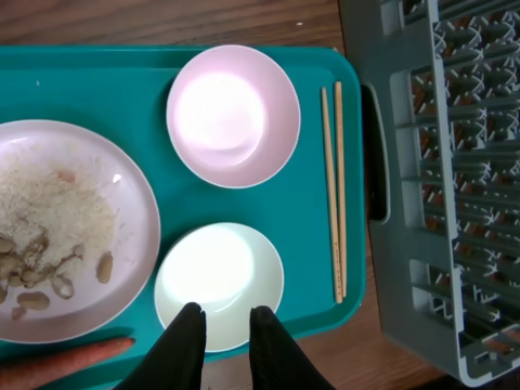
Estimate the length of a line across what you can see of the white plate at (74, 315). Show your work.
True size ≈ 18.5 cm
Edges: (34, 120), (34, 342)
Apparent size = 342 - 120 = 222 px
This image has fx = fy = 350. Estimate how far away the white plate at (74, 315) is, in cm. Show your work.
Distance from the camera = focal length * true size / apparent size = 350 * 18.5 / 222 = 29.2 cm
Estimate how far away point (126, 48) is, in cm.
29.8
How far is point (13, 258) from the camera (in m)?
0.280
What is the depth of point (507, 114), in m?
0.416
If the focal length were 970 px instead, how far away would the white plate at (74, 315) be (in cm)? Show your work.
Distance from the camera = focal length * true size / apparent size = 970 * 18.5 / 222 = 80.8 cm
